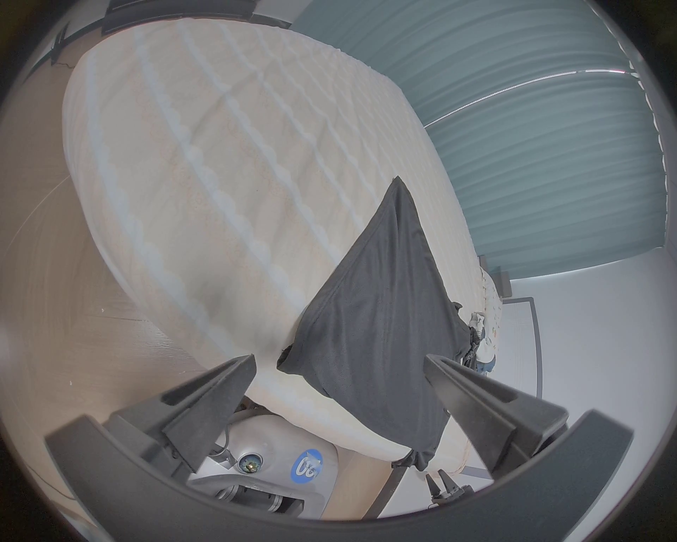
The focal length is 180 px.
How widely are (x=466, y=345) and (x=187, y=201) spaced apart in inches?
30.54

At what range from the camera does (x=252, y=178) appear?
0.163 m

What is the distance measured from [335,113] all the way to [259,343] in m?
0.395

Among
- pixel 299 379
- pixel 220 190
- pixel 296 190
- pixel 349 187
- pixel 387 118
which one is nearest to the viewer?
pixel 220 190

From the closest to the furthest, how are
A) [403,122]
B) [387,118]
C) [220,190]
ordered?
[220,190]
[387,118]
[403,122]

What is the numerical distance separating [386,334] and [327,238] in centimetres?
16.8

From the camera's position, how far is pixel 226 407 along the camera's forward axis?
0.062 m

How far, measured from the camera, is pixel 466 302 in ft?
2.371

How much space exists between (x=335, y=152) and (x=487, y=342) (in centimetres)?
93.0

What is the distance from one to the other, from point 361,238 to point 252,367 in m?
0.219

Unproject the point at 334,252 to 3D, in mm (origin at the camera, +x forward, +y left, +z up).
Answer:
(229, 5, 24)

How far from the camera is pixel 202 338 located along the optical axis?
125 millimetres

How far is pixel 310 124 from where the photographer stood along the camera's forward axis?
23.1 cm

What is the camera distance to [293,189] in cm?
19.7

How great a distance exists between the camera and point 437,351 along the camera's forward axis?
1.317 ft

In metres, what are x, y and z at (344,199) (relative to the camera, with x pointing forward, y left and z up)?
(0.256, -0.010, 0.105)

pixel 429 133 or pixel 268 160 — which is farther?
pixel 429 133

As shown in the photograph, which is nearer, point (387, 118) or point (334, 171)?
point (334, 171)

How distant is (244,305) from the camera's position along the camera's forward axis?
0.146m

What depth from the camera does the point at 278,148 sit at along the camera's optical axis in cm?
18.8

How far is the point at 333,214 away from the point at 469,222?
5.800ft

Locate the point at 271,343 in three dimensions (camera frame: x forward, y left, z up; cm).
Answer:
(15.8, 6.2, -6.7)
